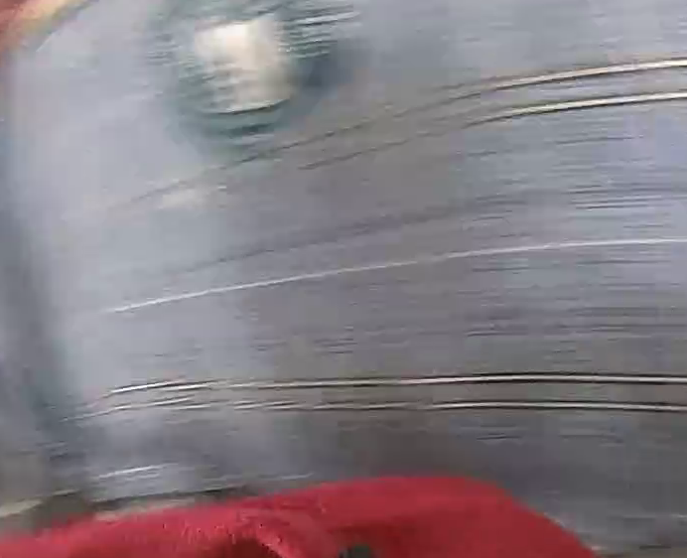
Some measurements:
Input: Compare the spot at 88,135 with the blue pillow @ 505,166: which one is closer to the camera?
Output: the blue pillow @ 505,166
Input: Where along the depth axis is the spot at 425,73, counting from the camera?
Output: 0.325m
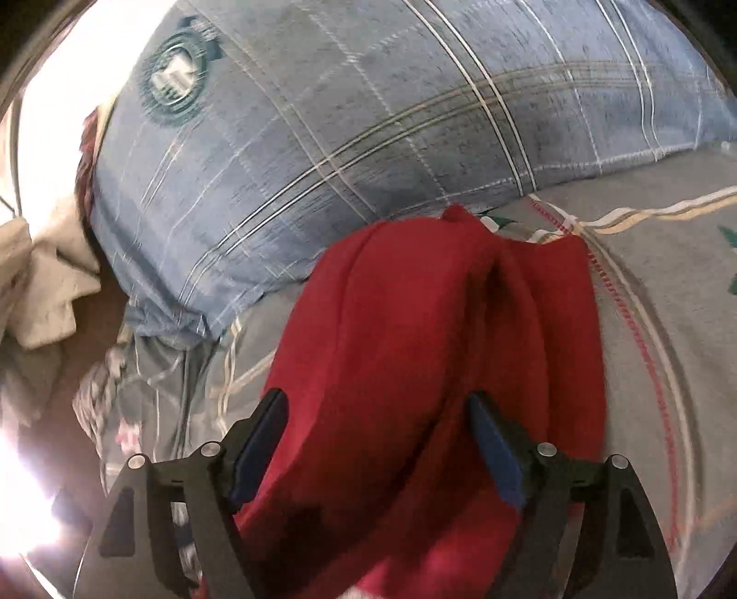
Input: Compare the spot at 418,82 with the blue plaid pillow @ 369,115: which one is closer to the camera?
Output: the spot at 418,82
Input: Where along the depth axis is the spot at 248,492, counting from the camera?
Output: 0.067m
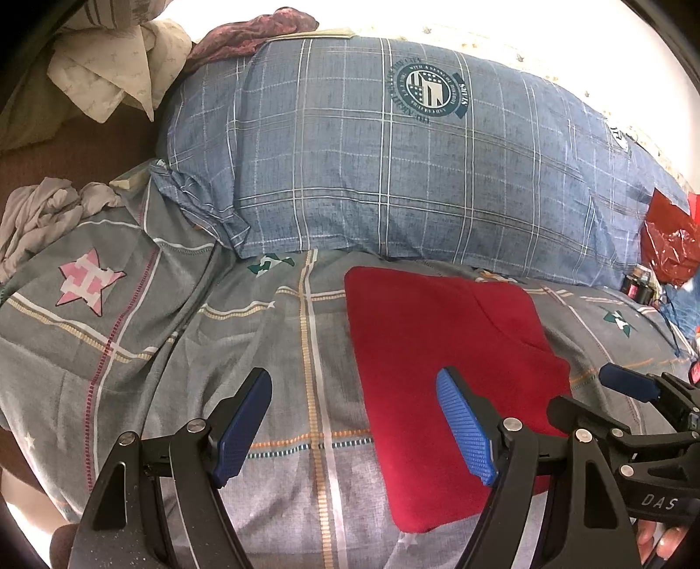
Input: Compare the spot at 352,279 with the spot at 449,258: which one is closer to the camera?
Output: the spot at 352,279
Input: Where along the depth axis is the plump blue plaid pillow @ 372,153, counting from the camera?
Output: 0.459m
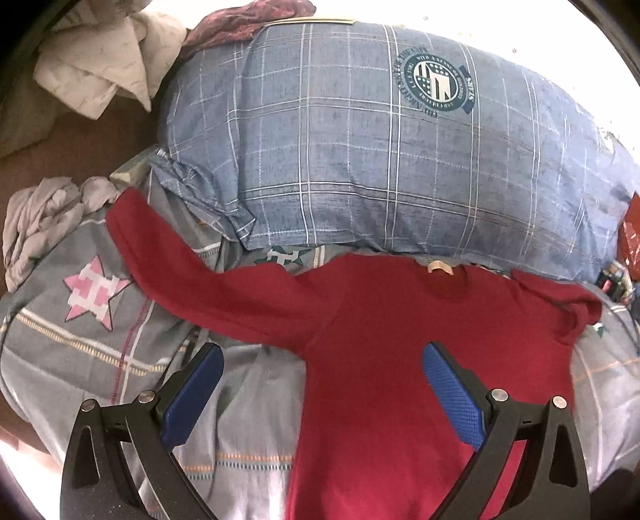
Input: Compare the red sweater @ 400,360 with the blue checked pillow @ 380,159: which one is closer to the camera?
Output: the red sweater
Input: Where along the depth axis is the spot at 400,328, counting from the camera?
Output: 0.301m
